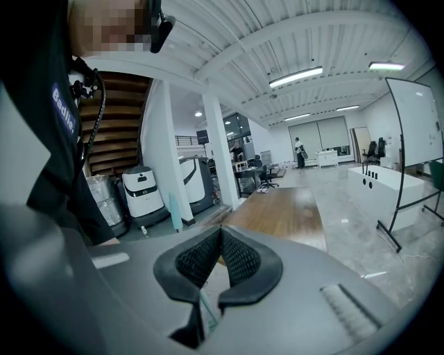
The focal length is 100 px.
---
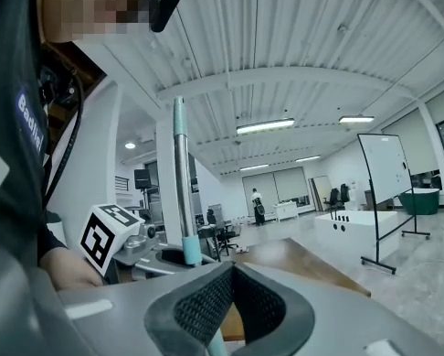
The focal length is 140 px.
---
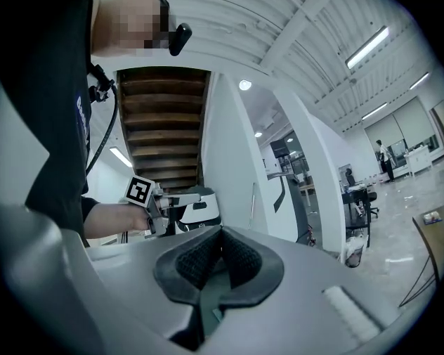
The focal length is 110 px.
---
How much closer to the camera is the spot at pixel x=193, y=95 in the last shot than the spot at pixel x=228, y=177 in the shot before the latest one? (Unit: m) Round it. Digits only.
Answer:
4.8
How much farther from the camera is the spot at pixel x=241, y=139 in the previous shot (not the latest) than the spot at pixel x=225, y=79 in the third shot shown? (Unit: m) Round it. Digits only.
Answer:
2.5
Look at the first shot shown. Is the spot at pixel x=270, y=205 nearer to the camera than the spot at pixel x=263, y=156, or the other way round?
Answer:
spot at pixel x=270, y=205
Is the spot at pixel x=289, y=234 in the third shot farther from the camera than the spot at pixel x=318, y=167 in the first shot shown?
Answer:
no
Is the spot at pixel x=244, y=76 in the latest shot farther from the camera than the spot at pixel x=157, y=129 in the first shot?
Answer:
no
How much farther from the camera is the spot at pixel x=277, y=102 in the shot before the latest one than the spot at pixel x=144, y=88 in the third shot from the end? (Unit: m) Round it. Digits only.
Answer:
1.1
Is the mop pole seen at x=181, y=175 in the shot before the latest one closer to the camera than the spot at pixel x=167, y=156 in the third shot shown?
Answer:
yes
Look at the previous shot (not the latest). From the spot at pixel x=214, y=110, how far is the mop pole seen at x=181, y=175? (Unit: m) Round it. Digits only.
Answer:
2.6
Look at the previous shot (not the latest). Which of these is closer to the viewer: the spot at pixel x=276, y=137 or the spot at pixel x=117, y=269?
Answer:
spot at pixel x=117, y=269
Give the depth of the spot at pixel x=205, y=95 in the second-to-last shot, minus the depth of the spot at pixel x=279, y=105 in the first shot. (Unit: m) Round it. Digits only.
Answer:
-1.1
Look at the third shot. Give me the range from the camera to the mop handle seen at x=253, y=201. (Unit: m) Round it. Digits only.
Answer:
0.7
